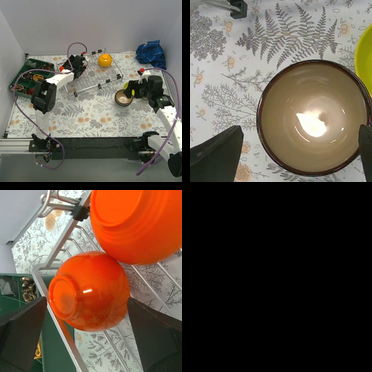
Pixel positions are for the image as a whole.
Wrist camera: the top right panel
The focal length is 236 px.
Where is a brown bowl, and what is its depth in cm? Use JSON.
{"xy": [314, 117], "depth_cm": 28.7}
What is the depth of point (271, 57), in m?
0.348
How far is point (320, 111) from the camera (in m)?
0.288
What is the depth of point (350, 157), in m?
0.213
